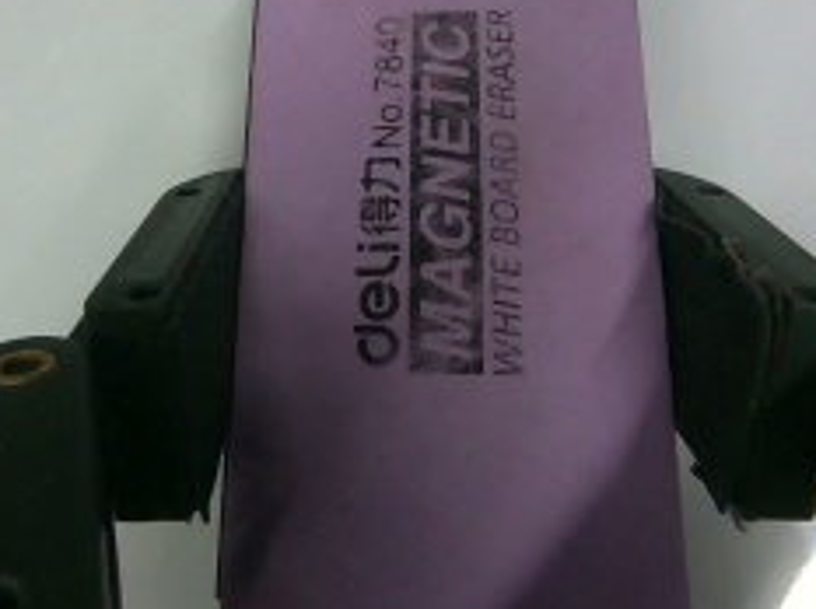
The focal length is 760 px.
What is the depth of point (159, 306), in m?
0.07
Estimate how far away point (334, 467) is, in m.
0.08
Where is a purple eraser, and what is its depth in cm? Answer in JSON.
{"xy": [453, 491], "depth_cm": 7.6}
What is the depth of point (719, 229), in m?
0.08
